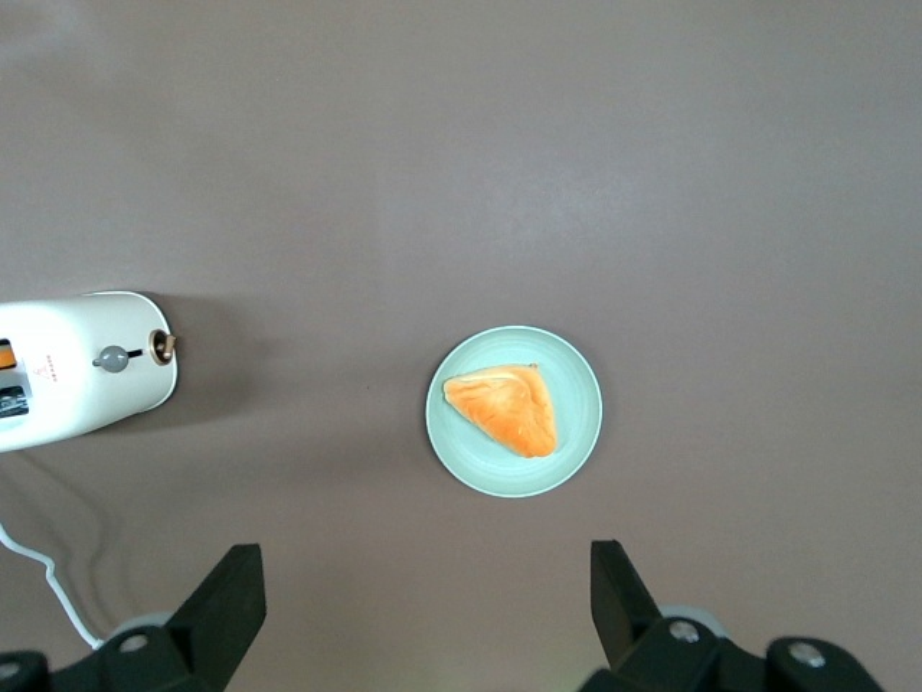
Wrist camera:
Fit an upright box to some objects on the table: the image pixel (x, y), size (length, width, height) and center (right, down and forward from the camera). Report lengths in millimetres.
light green plate: [484, 466]; [195, 195, 19]; [61, 76, 639] mm

